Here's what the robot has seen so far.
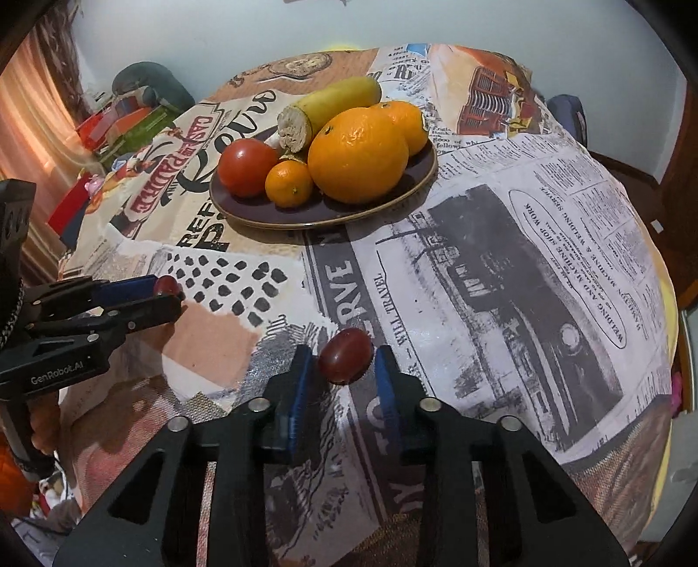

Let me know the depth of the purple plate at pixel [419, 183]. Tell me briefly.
Roughly 165 millimeters.
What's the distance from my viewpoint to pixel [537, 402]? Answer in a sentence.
It's roughly 92 millimeters from the lens.
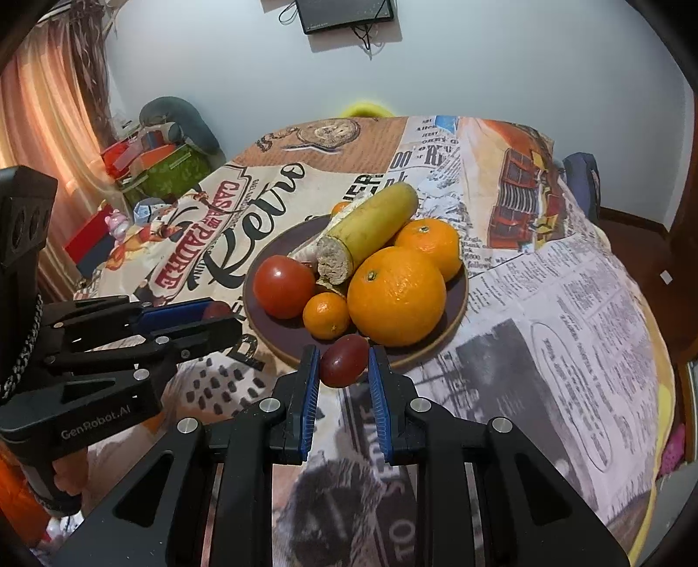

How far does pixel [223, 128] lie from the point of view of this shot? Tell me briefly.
Maybe 1250 millimeters.
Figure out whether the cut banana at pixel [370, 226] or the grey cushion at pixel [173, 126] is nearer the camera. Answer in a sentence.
The cut banana is nearer.
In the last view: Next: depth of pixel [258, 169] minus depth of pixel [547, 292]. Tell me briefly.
By about 273 millimeters.
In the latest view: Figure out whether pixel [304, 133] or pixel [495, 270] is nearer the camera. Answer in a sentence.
Pretty sure it's pixel [495, 270].
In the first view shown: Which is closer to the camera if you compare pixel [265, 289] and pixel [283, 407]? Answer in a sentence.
Pixel [283, 407] is closer.
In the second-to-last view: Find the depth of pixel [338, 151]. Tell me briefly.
Approximately 138 millimeters.
